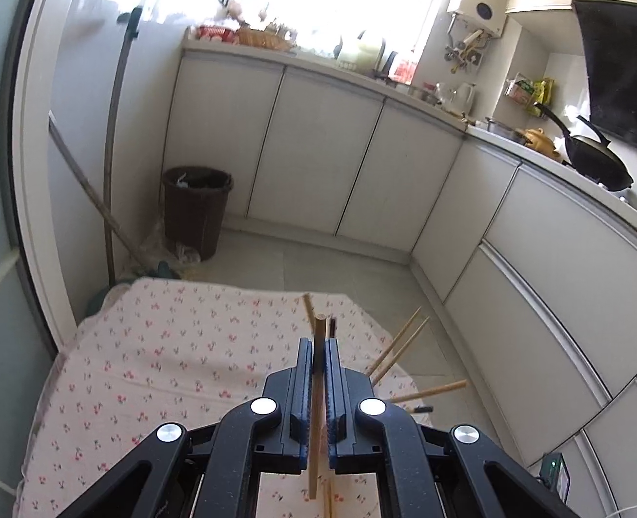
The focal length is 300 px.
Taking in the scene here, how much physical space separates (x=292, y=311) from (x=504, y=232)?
29.96 inches

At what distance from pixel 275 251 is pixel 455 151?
2.981 feet

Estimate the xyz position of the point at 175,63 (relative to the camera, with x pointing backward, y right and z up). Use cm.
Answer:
(-83.6, -51.5, 71.7)

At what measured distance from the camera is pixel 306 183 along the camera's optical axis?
120.3 centimetres

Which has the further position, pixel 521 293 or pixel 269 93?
pixel 269 93

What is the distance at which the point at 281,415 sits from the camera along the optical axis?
73mm

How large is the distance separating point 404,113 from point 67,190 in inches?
45.33

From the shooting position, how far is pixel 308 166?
3.816 ft

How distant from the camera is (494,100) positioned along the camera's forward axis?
128.4cm

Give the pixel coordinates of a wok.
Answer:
[598, 158]

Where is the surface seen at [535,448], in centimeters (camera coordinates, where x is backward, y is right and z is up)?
(-54.1, 60.1, -51.1)

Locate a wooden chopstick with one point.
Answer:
(317,419)

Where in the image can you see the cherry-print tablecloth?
[149, 346]

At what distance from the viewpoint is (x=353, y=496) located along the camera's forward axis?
1.004 ft

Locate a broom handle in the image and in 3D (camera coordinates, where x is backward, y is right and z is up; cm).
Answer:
(112,126), at (-45.2, -40.7, 26.8)

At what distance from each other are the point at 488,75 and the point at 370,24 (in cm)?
74.1

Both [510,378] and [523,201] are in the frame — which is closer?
[510,378]

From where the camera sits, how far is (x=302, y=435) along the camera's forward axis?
68 millimetres

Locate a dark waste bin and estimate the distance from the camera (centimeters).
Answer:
(197, 210), 91.4 centimeters

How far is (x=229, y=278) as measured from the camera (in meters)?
1.033

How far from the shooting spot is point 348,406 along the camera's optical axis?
0.254 feet
